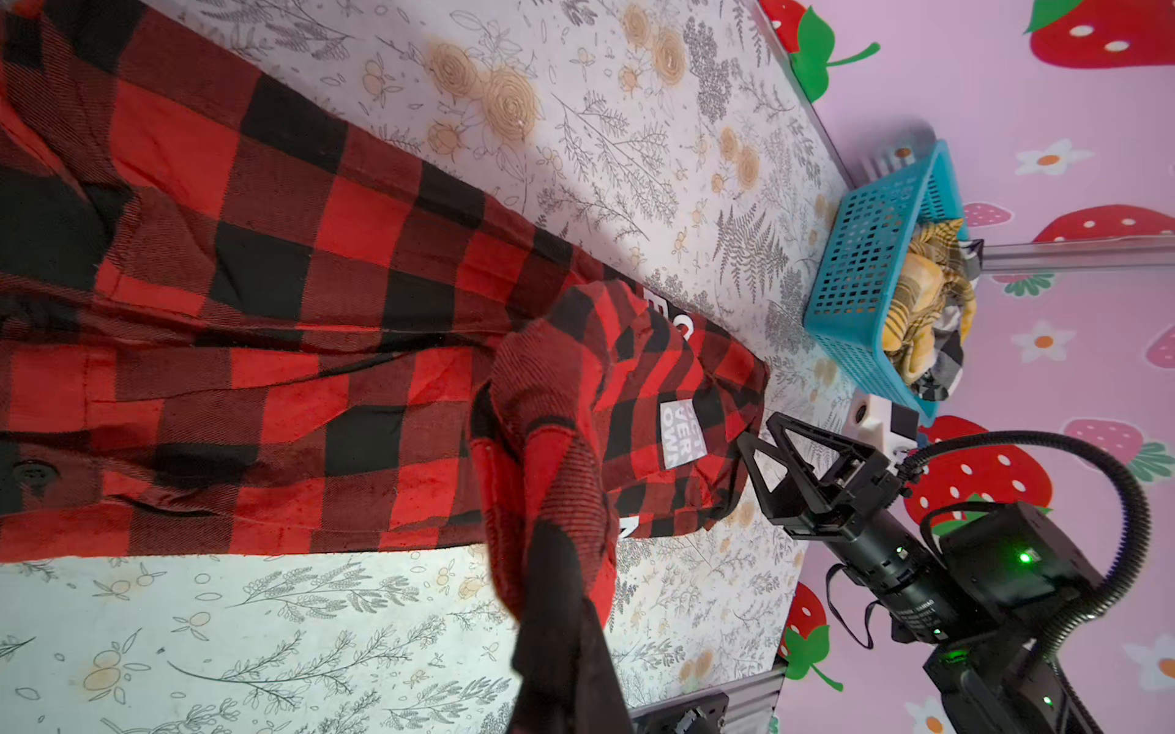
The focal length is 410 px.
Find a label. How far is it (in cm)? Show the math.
Pixel: (683, 444)
Opposite edges: (676, 401), (686, 462)
Size in the image = sqrt((686 - 676)^2 + (462 - 401)^2) = 62 px
Actual size ≈ 5.8 cm
Depth = focal length * actual size / size in the image = 410 * 5.8 / 62 = 38.4 cm
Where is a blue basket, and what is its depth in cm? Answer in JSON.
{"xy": [915, 194], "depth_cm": 46.4}
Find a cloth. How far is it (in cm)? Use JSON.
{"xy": [267, 292], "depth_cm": 20.9}
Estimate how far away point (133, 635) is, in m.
0.214
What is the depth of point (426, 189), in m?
0.240
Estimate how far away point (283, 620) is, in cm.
25.4
